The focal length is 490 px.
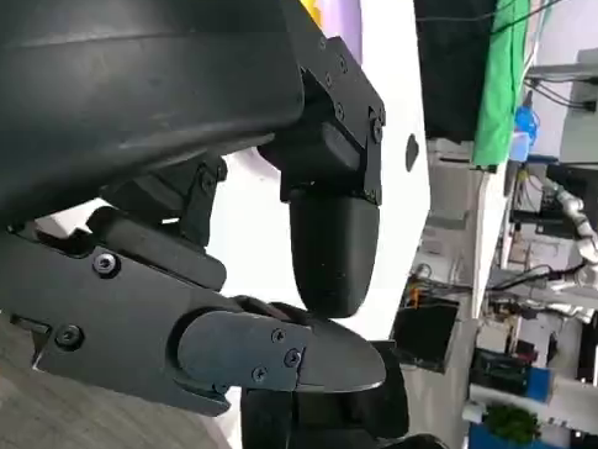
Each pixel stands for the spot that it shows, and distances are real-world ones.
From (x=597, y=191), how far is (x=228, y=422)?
98.73 inches

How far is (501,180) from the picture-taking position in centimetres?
138.8

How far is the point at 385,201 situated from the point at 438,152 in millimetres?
473

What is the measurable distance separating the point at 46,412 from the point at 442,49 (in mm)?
1102

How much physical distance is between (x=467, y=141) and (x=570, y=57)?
53.24 inches

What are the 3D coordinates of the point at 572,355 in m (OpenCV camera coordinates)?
(2.535, 1.220, 4.341)

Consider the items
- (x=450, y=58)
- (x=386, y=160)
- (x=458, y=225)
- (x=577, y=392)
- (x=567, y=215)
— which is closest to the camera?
(x=386, y=160)

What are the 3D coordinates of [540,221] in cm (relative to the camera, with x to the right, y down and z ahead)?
(125.2, -1.6, 248.0)

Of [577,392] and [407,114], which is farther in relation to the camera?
[577,392]

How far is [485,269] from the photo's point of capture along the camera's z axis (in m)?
1.461

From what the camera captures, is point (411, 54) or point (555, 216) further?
point (555, 216)

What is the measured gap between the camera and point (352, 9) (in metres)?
0.411

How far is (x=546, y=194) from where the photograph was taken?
2417mm

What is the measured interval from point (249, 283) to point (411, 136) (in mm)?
430

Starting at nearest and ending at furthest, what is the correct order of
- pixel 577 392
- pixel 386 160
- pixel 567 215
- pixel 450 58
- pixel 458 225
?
pixel 386 160 < pixel 450 58 < pixel 458 225 < pixel 567 215 < pixel 577 392

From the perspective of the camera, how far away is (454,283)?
2.384 meters

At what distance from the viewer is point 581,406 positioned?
13.715 ft

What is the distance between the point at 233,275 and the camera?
35.0 cm

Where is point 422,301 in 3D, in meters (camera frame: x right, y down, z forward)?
(0.641, 0.403, 2.498)

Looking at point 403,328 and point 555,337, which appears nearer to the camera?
point 403,328

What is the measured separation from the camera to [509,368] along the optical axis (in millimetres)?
4482

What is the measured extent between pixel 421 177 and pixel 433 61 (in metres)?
0.288

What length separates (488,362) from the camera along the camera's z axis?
14.945ft
